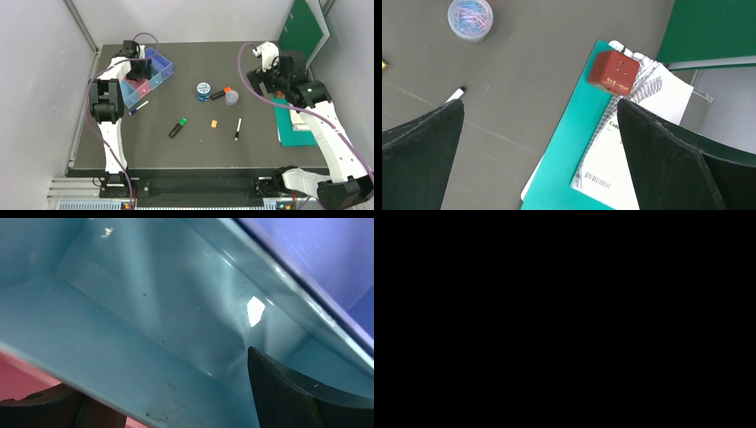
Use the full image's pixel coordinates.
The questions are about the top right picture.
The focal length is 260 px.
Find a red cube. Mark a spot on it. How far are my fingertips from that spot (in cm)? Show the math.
Where the fingertips would meet: at (539, 103), depth ≈ 14.9 cm
Red cube: at (613, 71), depth ≈ 39.2 cm
Forward = object depth - fingertip depth = 39.2 - 14.9 = 24.3 cm
Right of the fingertips ≈ 10.5 cm
Down from the fingertips ≈ -1.6 cm
Distance = sqrt(forward^2 + right^2 + down^2) = sqrt(24.3^2 + 10.5^2 + (-1.6)^2) = 26.5 cm
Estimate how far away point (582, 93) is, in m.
0.439
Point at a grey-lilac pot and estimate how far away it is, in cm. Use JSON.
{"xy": [470, 18], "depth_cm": 34.8}
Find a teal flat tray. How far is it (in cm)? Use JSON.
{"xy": [579, 152], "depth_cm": 43.1}
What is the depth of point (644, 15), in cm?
48.2
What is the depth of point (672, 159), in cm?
8.5
